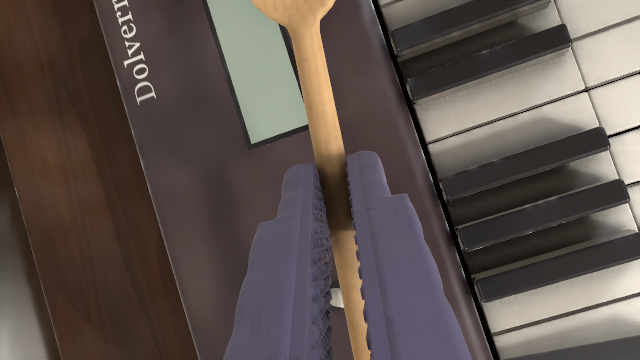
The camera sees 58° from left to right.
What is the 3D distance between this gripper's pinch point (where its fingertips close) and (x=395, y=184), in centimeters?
6.2

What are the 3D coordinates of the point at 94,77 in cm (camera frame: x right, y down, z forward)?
(-14.0, -6.4, 35.9)

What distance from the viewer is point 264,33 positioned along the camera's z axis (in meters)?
0.276

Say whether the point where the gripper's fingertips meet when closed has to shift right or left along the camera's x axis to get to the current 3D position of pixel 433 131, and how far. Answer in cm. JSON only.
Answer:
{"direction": "right", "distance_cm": 4.8}

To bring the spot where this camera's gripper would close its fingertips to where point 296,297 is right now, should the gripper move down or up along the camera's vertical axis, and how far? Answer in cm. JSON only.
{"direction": "down", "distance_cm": 2.2}

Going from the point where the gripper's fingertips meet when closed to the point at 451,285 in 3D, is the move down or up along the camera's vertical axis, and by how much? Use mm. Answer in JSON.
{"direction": "down", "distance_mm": 44}

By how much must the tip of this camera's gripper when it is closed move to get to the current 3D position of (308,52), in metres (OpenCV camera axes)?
(-0.010, -0.048, -0.007)

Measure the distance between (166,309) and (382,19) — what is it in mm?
208

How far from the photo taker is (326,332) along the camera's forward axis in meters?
0.136

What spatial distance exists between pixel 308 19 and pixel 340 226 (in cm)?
7.4

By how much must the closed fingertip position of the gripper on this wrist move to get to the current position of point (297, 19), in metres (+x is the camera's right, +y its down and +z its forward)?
(-0.014, -0.060, -0.004)

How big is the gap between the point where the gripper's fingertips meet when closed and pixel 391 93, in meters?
0.077

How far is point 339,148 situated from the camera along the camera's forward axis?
0.202 m

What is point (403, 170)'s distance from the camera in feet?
0.863

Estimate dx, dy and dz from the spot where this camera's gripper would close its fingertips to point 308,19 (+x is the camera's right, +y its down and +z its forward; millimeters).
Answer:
(-10, -60, -5)

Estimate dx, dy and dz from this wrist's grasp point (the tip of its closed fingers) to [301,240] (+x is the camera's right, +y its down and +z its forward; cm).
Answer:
(-1.1, 1.2, -6.1)

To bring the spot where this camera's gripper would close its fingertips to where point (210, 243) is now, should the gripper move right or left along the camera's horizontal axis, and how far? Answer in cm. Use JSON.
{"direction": "left", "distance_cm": 5.9}

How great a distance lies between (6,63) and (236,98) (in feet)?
0.619

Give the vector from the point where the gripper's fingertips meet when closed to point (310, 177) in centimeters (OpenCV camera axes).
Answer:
(-0.9, -0.4, -1.8)

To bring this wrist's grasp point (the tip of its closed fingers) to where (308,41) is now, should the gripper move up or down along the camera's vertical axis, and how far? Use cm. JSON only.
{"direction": "up", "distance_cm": 5.1}
